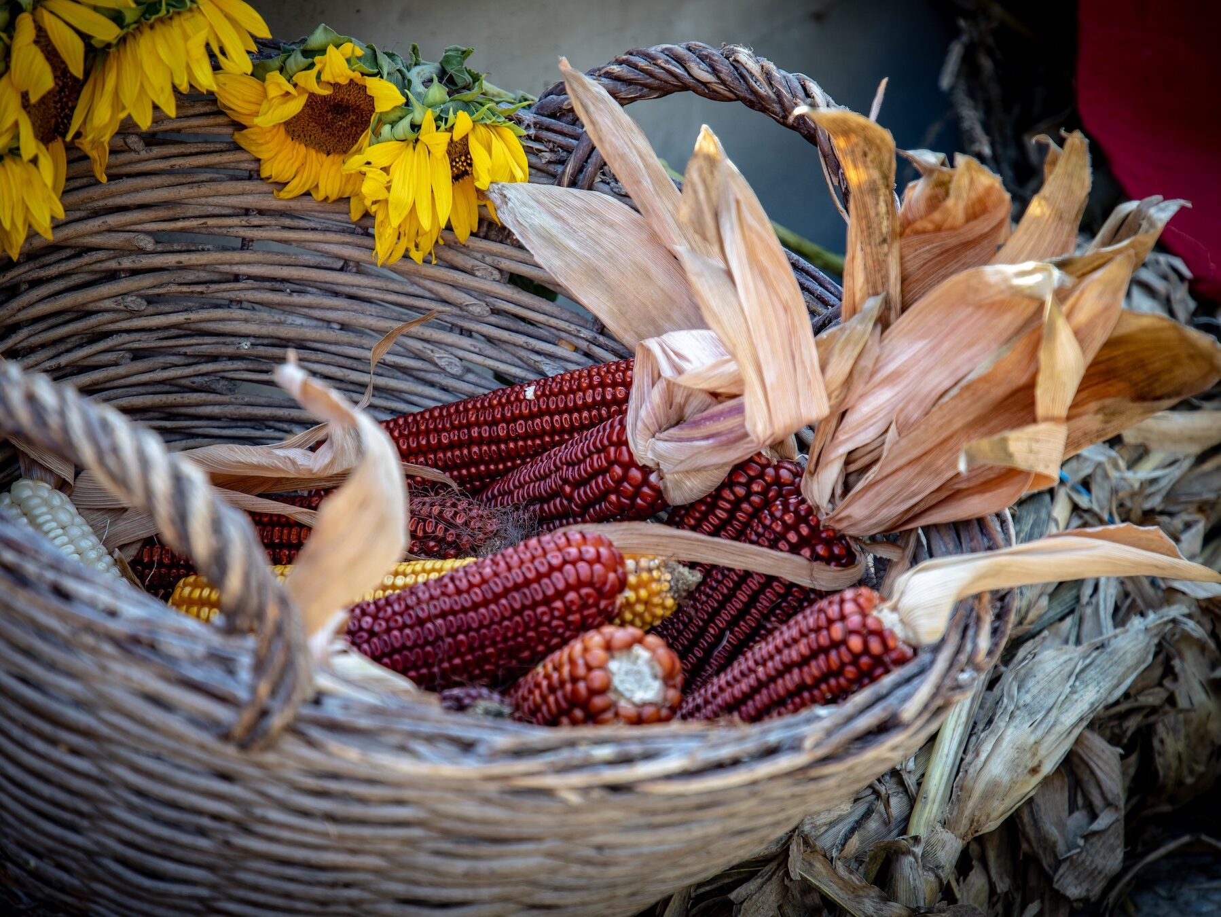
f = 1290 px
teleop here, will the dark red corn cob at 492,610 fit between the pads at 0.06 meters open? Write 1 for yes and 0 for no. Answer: 1
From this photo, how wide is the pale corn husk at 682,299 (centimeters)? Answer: approx. 7.6 centimeters
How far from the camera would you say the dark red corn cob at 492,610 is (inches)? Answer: approx. 19.0 inches
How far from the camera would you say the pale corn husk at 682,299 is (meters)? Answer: approx. 0.575 meters
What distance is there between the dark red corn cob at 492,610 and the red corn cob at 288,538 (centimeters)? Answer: approx. 14.8 centimeters
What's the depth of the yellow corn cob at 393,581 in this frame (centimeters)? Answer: approx. 53.5 centimeters
